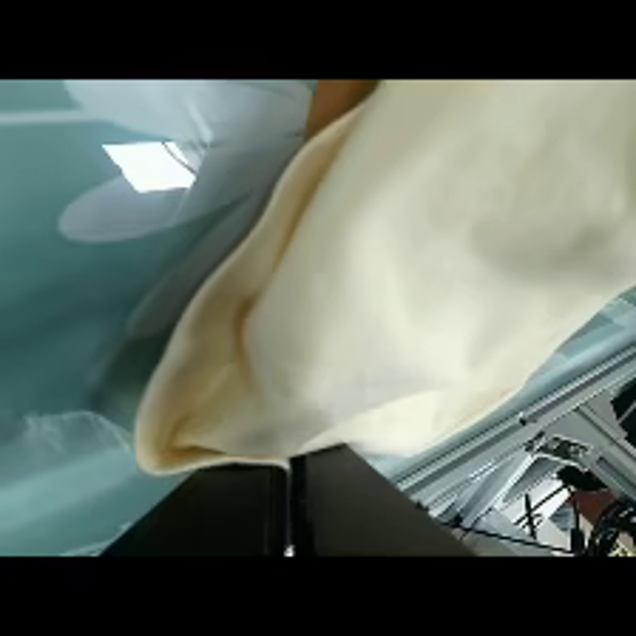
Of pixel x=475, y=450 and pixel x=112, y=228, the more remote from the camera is pixel x=475, y=450.
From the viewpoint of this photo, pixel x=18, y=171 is 9.0 centimeters away.
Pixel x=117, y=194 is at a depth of 10.1 centimeters.
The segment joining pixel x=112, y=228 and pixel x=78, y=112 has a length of 2.1 centimeters.
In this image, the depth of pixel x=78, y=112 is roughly 8.9 centimeters.
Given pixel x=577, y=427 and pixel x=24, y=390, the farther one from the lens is pixel x=577, y=427.
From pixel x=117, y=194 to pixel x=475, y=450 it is 28.1 centimeters.
